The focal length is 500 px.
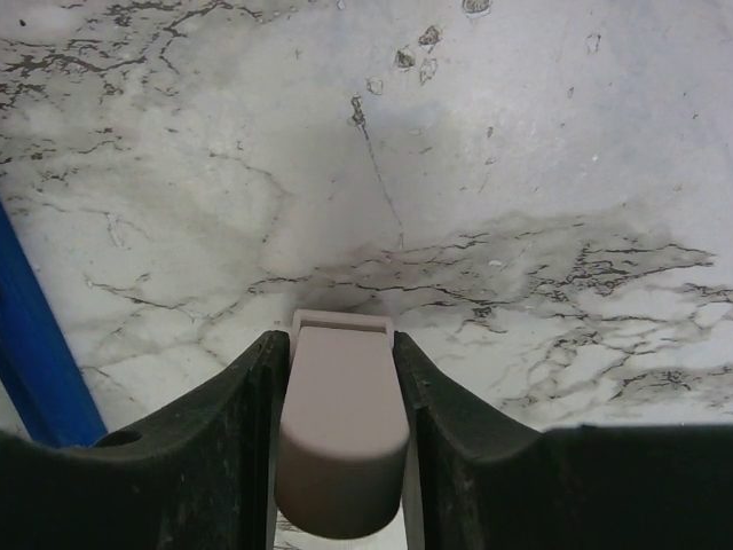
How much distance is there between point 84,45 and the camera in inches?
4.43

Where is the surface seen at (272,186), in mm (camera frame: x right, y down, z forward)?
(-25, -24, 132)

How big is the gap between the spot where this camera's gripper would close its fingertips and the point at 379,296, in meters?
0.018

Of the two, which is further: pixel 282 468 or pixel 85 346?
pixel 85 346

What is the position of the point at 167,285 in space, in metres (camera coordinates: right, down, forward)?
(-0.061, 0.003, 0.151)

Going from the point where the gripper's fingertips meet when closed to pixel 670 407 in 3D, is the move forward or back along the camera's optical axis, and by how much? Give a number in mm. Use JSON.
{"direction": "forward", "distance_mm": 31}

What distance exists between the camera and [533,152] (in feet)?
0.417

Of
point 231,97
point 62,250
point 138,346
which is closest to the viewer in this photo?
point 231,97

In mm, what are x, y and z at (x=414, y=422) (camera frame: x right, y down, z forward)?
(9, 27, 93)

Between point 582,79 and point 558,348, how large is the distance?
8.6cm

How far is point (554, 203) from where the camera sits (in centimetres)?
13.5

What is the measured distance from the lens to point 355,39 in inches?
4.42

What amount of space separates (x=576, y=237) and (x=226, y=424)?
10.8 cm

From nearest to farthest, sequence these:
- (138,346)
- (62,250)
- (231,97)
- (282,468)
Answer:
(282,468)
(231,97)
(62,250)
(138,346)

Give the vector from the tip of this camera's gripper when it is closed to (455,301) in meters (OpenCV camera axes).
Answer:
(0.035, -0.011, 0.005)

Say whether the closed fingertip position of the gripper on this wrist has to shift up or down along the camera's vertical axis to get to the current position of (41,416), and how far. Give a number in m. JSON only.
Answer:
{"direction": "down", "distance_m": 0.028}

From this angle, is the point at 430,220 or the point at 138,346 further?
the point at 138,346

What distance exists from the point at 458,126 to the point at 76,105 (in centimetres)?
9.5

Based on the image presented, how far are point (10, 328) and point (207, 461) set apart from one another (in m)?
0.117

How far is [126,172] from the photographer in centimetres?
13.0

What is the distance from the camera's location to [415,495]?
0.296ft

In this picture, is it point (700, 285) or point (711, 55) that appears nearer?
point (711, 55)

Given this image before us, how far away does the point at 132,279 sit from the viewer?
5.88 inches

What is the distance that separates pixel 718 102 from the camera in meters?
0.120

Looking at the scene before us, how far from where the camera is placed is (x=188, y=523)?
61mm

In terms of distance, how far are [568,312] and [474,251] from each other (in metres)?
0.039
